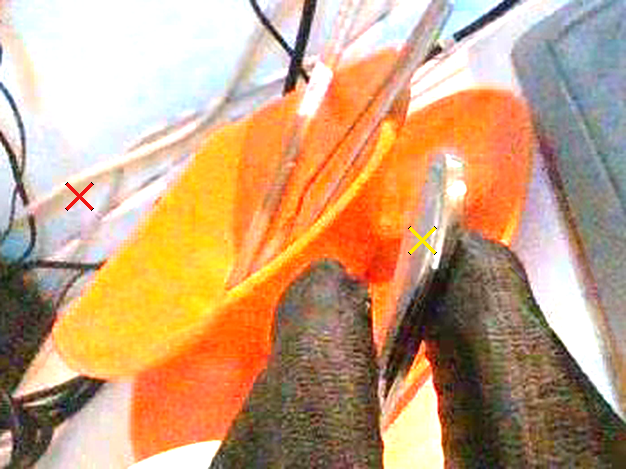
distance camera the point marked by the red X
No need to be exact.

53 cm.

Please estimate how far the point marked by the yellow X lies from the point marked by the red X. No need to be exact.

47 cm.

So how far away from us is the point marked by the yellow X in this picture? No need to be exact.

9 cm.

